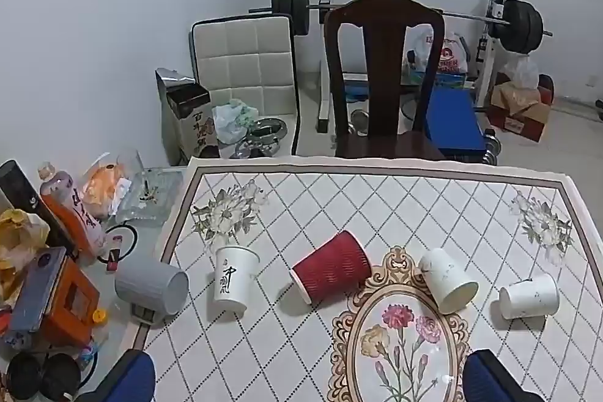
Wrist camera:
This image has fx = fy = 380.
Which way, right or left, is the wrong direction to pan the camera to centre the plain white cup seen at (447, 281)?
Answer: Left.
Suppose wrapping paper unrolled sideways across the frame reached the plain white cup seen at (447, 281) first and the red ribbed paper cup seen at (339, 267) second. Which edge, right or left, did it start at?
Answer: Right.
